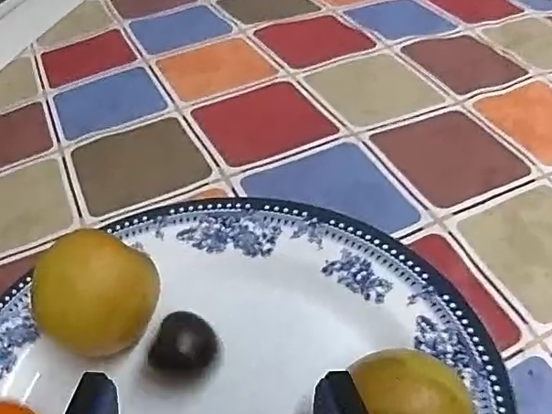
> What's the depth to the yellow pear-like fruit at (97,289) (m)? Use a full sentence.
From the lens, the yellow pear-like fruit at (97,289) is about 0.195 m away.
> is the yellow pear-like fruit at (97,289) thinner than 0.09 m across
yes
